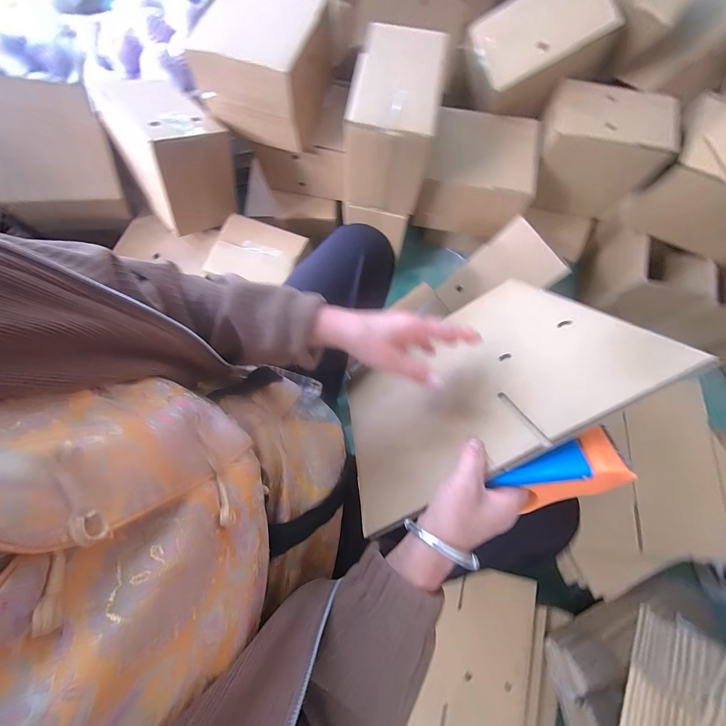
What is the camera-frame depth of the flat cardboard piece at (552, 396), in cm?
41.9
